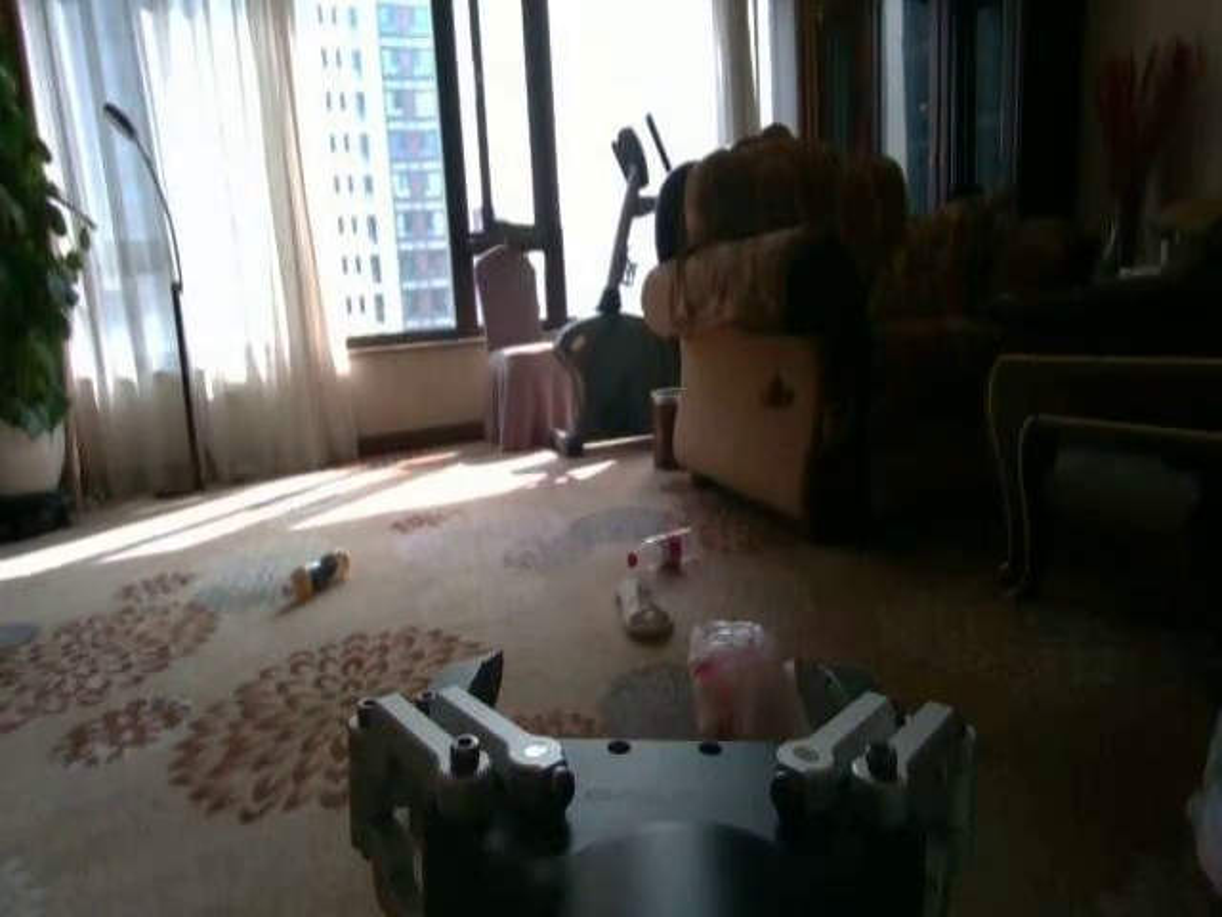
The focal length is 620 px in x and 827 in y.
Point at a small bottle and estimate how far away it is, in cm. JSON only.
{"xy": [319, 574], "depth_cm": 172.0}
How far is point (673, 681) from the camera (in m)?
1.172
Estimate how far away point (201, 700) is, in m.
1.239
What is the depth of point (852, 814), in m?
0.118
